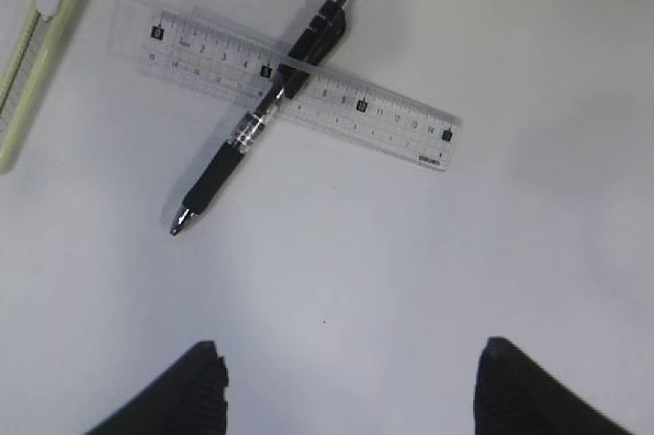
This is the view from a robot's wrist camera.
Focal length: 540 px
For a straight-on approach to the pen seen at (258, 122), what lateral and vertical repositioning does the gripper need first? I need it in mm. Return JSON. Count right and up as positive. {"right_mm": -41, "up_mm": 18}
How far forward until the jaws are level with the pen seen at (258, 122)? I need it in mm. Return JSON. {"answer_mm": 167}
